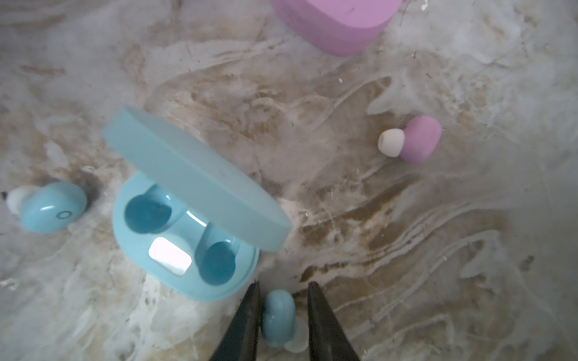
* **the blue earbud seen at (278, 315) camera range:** 8.6 cm
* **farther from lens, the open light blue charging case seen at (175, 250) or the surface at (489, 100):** the surface at (489, 100)
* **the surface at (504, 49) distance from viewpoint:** 10.9 cm
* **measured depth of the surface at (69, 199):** 8.2 cm
